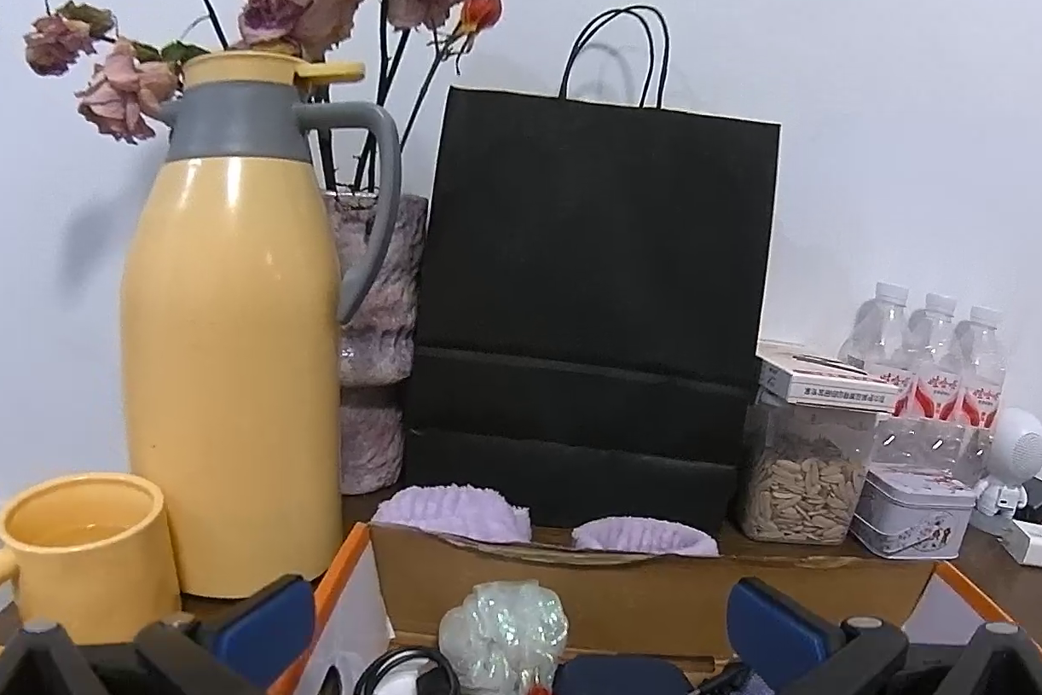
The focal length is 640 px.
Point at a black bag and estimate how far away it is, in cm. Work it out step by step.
Pixel: (595, 261)
Endpoints: (426, 245), (763, 285)
Size in the image = √((763 - 426)² + (285 - 245)²) = 339 px
Real size ≈ 25.0 cm
Depth = focal length · real size / size in the image = 640 · 25.0 / 339 = 47.2 cm
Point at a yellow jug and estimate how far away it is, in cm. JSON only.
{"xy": [234, 299], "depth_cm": 29.8}
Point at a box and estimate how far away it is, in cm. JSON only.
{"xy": [912, 515], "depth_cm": 45.9}
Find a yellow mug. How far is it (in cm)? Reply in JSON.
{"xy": [88, 561], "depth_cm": 23.2}
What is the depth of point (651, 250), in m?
0.44
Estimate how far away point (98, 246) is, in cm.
55.8
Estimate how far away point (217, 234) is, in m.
0.29
